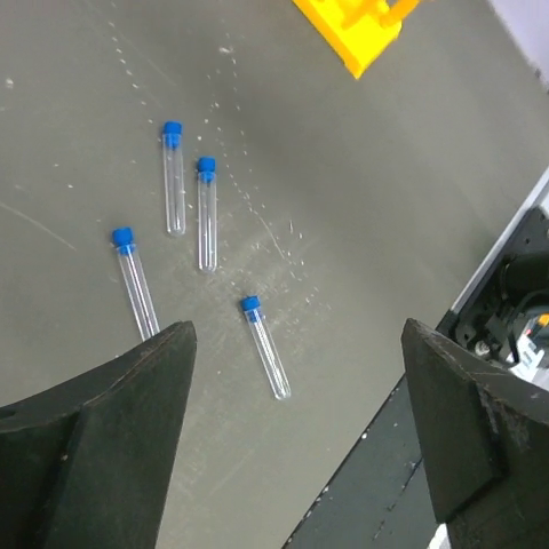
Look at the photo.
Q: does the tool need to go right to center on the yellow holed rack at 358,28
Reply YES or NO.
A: YES
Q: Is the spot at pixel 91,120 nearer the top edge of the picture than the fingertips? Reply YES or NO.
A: YES.
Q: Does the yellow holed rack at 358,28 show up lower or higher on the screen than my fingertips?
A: In the photo, the yellow holed rack at 358,28 appears higher than the fingertips.
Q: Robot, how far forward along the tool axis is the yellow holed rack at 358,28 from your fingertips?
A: 35.9 centimetres more.
